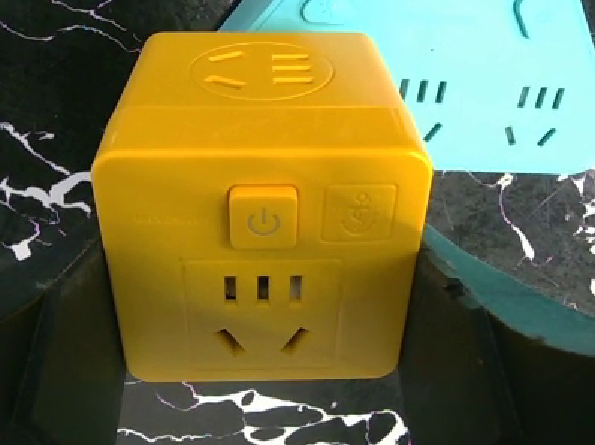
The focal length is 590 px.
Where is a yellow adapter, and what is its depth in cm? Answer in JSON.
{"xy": [263, 169], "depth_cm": 9.7}
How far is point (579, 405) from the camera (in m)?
0.057
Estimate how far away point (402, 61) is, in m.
0.180
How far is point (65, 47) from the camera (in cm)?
19.9
